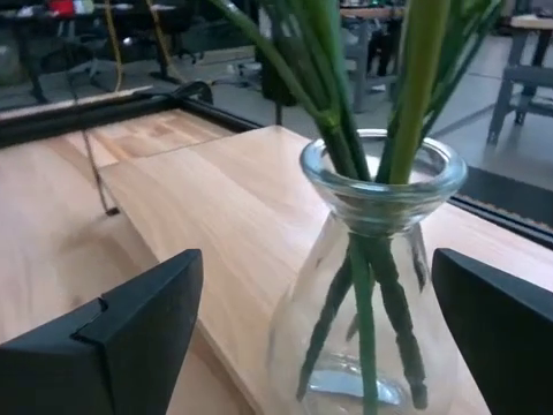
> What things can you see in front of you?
a glass vase, green stems, wooden boards, a cable, and furniture in the background
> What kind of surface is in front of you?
a light wooden tabletop
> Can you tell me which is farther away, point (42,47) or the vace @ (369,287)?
point (42,47)
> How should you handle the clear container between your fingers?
Grip it gently and keep it upright, since it looks like fragile glass and holds stems.
